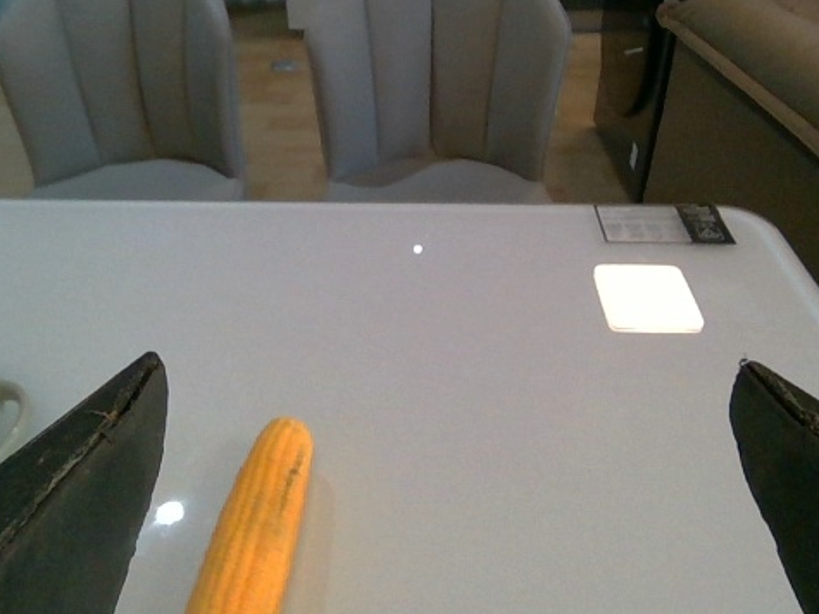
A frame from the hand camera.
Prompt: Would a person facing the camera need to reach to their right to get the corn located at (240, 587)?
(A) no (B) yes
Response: (B)

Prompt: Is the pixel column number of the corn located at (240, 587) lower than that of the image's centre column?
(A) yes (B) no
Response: (A)

